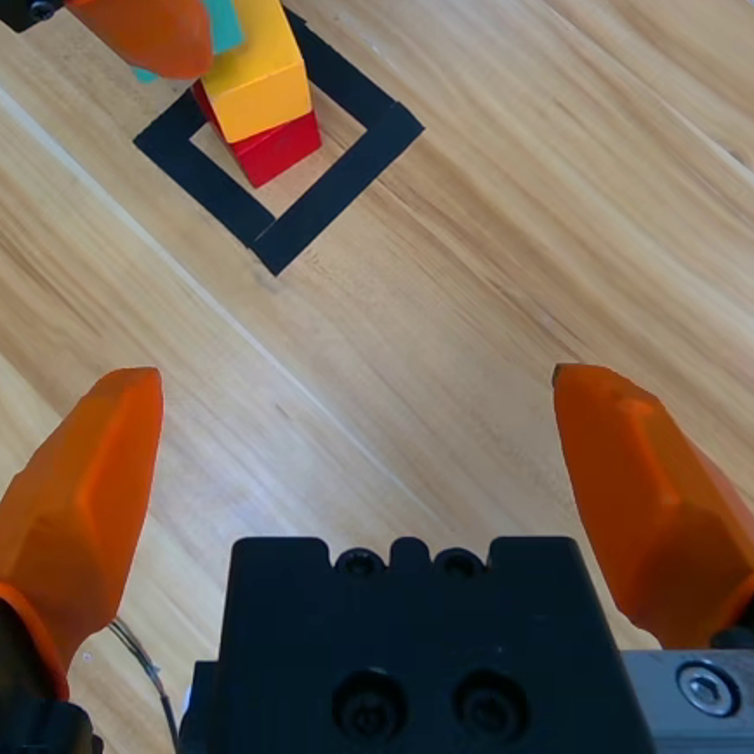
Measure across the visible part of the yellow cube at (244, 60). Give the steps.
Actual size: about 3.8 cm
Edges: (201, 78), (295, 40)
Apparent size = sqrt((295 - 201)^2 + (78 - 40)^2) = 101 px
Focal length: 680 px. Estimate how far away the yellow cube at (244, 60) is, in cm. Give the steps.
Distance from the camera = focal length * actual size / apparent size = 680 * 3.8 / 101 = 25.6 cm
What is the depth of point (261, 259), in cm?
32.7
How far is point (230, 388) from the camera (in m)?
0.320
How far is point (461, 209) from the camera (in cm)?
32.3
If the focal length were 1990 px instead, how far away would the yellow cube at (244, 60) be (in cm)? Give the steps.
Distance from the camera = focal length * actual size / apparent size = 1990 * 3.8 / 101 = 74.9 cm
